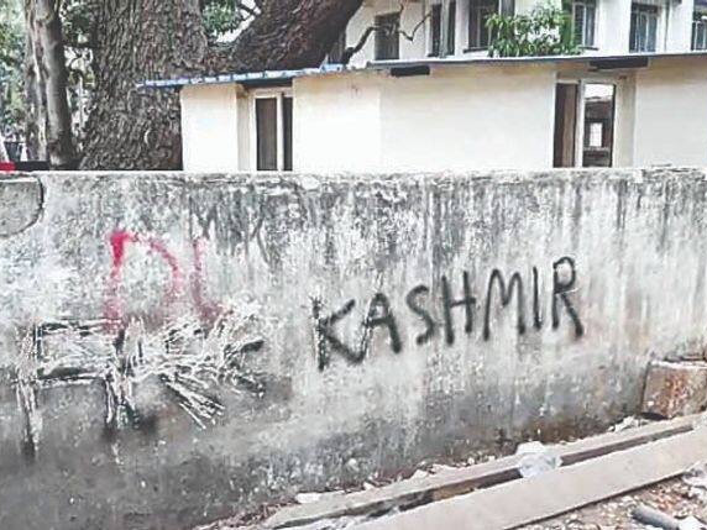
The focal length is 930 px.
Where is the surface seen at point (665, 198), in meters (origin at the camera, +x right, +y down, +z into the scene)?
(1.84, -0.39, 5.46)

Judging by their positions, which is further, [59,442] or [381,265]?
[381,265]

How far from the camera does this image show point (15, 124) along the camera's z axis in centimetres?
4419

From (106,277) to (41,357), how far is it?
393mm

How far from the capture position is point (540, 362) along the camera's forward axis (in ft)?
16.7

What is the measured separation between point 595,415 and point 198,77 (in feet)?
23.8

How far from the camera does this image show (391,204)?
4.44 m

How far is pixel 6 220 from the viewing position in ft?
11.4

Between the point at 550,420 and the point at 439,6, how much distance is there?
1331 centimetres

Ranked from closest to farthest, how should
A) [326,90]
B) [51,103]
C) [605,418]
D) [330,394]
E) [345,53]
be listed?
[330,394] < [605,418] < [326,90] < [51,103] < [345,53]

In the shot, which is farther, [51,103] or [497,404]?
[51,103]

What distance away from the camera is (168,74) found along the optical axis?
36.4ft

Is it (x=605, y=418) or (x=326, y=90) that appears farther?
(x=326, y=90)

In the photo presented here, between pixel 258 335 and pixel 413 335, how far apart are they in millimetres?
869

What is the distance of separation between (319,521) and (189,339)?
0.96 meters

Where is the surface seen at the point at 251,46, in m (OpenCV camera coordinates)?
(-1.27, -2.72, 11.57)

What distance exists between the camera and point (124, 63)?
1116 cm

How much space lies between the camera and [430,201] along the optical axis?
15.0ft

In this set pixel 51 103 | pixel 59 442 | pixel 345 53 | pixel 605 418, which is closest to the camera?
pixel 59 442

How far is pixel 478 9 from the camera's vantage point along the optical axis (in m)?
16.8

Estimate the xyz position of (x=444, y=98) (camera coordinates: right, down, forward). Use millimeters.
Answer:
(883, -1622, 9036)

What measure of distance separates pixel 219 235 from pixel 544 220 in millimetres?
1889

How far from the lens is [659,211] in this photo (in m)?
5.44
